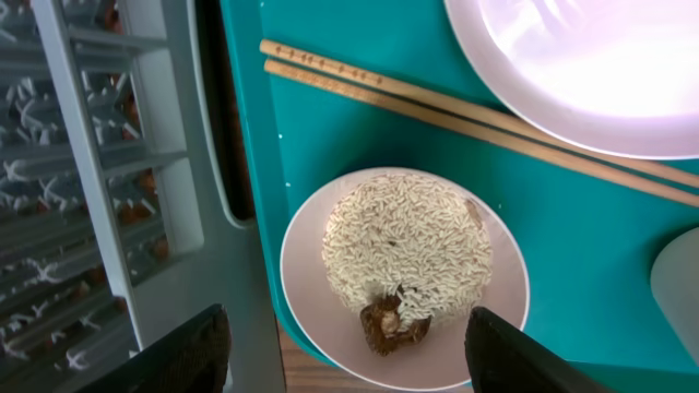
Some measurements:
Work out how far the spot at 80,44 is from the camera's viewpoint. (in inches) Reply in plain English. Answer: Around 5.1 inches.
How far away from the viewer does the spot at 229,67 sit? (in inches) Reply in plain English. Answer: It's about 8.3 inches away.
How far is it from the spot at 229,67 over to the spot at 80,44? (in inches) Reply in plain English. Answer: 3.5 inches or so.
